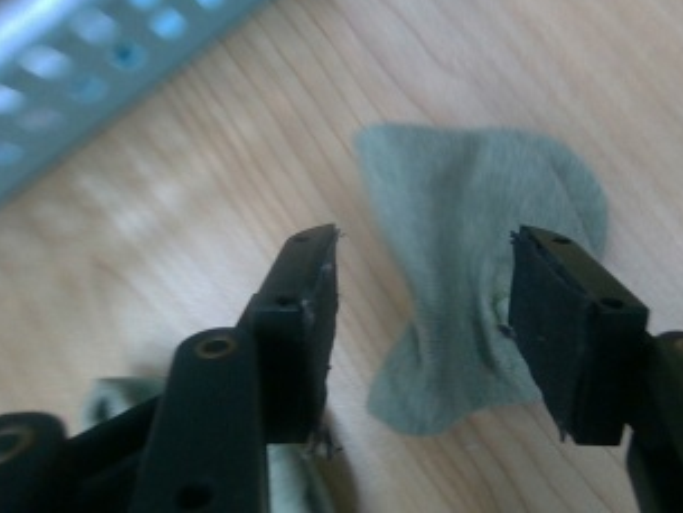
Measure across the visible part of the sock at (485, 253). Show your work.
Actual size: about 8.1 cm
Edges: (480, 131), (492, 404)
Size in pixels = sqrt((492 - 480)^2 + (404 - 131)^2) = 273 px
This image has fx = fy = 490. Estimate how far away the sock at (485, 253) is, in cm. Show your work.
Depth = focal length * actual size / size in pixels = 490 * 8.1 / 273 = 14.5 cm
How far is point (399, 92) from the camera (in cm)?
15.9
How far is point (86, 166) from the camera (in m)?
0.157
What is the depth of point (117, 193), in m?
0.156
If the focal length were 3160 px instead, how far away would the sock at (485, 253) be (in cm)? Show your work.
Depth = focal length * actual size / size in pixels = 3160 * 8.1 / 273 = 93.8 cm
